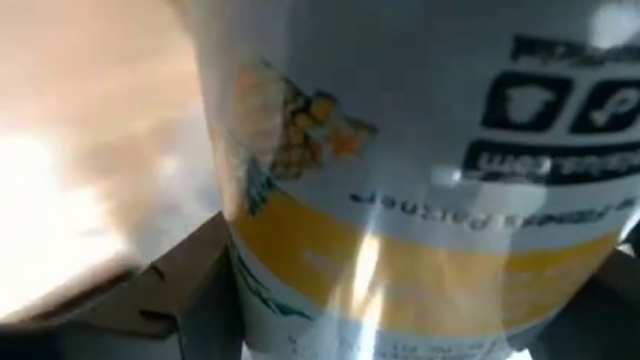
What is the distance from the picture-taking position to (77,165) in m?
0.350

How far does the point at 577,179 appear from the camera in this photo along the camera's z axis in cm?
4.8

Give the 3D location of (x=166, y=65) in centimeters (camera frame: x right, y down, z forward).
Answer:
(-10.1, -7.5, 32.0)

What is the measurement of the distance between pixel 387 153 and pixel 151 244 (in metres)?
0.539

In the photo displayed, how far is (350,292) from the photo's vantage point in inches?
2.46

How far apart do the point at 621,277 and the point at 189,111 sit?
0.348 metres

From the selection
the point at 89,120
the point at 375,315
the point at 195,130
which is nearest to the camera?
the point at 375,315

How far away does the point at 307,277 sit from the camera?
0.210 ft

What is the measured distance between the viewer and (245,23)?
1.89 inches

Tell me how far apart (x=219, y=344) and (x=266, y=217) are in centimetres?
3.1

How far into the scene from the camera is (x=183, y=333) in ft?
0.219

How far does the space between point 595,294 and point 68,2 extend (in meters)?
0.255

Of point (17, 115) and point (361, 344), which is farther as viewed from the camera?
point (17, 115)

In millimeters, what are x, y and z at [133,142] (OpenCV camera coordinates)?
(-140, -28, 370)

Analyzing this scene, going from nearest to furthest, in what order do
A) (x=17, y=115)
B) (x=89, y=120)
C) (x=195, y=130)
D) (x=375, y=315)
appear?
1. (x=375, y=315)
2. (x=17, y=115)
3. (x=89, y=120)
4. (x=195, y=130)

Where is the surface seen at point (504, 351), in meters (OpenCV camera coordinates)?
(0.027, 0.025, 0.072)

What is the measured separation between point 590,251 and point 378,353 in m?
0.031

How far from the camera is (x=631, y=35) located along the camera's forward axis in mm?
39

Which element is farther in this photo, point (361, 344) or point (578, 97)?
point (361, 344)

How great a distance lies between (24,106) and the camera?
0.275m

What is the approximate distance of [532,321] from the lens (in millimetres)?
68

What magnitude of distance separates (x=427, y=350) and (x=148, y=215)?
1.485ft

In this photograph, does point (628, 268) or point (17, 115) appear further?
point (17, 115)
